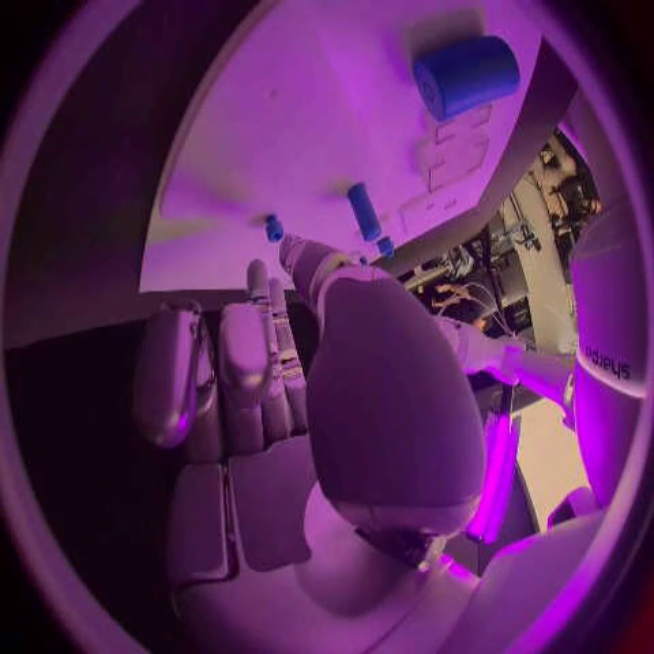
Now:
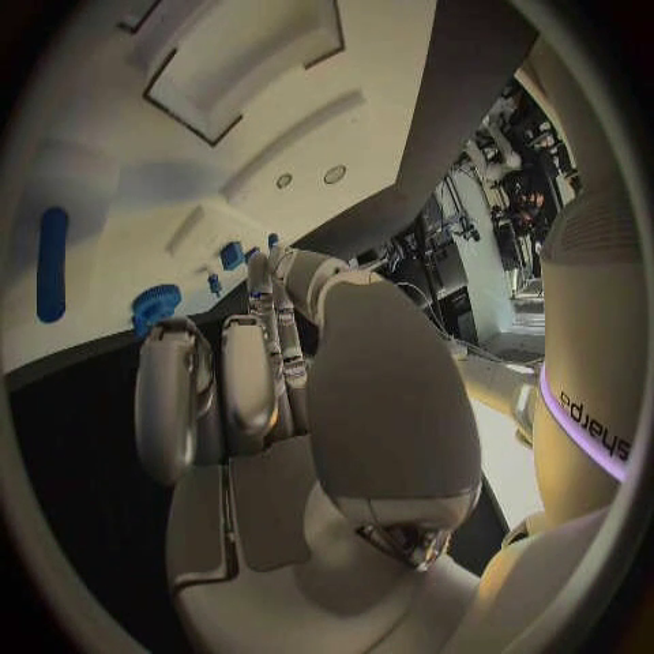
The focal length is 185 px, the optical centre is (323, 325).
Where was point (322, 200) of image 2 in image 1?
[435, 216]
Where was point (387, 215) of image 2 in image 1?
[464, 226]
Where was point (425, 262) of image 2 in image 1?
[491, 269]
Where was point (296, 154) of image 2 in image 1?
[439, 193]
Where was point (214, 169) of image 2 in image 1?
[408, 194]
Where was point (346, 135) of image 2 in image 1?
[461, 184]
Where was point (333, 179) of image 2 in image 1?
[446, 204]
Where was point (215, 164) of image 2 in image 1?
[410, 192]
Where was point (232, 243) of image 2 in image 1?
[386, 235]
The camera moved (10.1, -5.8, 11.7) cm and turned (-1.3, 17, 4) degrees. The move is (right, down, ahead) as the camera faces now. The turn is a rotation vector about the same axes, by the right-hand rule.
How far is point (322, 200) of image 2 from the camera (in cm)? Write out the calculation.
Match in image 1: (435, 216)
Lens distortion: too large to triangulate
Depth by eye: about 18.9 cm
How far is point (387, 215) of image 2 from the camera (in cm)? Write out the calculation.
Match in image 1: (464, 226)
Lens distortion: too large to triangulate
Depth by eye: about 37.2 cm
